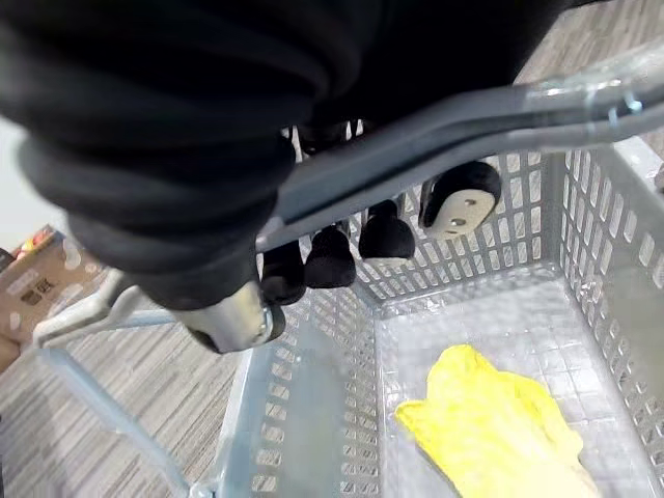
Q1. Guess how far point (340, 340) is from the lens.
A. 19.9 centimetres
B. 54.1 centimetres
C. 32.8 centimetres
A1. C

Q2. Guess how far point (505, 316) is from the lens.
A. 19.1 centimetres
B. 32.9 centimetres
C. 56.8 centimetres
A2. B

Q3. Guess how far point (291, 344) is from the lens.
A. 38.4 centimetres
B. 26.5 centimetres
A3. B

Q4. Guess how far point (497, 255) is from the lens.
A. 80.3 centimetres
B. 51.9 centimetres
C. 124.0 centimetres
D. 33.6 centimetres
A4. D

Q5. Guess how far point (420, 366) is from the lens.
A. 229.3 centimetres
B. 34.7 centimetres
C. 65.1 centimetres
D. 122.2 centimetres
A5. B

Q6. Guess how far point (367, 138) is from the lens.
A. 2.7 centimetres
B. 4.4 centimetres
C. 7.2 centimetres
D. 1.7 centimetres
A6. C

